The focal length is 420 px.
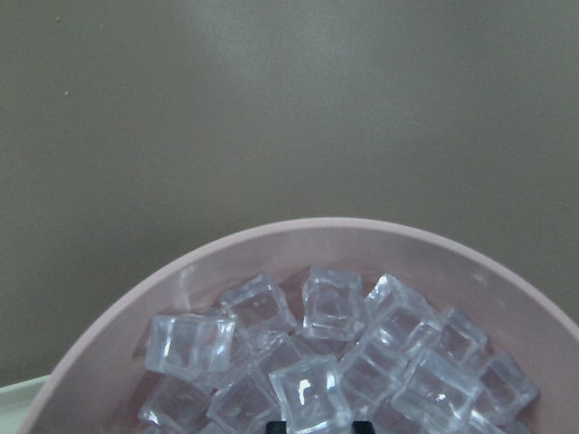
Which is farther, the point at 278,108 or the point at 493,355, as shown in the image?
the point at 278,108

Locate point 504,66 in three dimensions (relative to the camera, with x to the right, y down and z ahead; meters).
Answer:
(0.146, -0.105, 0.287)

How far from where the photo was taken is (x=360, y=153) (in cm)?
26.1

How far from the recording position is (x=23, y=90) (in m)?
0.259

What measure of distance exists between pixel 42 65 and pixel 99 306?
0.520ft

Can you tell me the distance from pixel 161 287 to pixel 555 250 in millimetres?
231

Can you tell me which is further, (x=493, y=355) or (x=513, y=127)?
(x=513, y=127)

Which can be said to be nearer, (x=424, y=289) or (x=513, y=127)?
(x=424, y=289)

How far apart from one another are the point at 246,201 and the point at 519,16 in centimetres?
23.8

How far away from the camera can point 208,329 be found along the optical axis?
155 mm

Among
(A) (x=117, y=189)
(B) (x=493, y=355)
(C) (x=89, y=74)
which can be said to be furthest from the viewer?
(C) (x=89, y=74)

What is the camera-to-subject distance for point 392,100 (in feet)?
0.896

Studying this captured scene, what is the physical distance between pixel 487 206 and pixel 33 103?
11.18 inches

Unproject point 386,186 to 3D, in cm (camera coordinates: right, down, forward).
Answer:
(5.9, -2.0, 25.6)

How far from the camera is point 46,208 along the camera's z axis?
0.239 meters

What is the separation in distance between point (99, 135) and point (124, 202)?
46mm

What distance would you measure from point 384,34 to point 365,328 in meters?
0.212

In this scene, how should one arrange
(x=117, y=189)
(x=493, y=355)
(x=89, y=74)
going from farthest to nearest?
(x=89, y=74) > (x=117, y=189) > (x=493, y=355)

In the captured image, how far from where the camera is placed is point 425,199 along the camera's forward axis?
0.255 metres

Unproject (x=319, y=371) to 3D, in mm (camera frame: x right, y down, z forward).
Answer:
(11, 57, 159)

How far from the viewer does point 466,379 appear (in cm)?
15.8

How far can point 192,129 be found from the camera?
0.848 ft

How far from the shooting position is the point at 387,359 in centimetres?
16.1
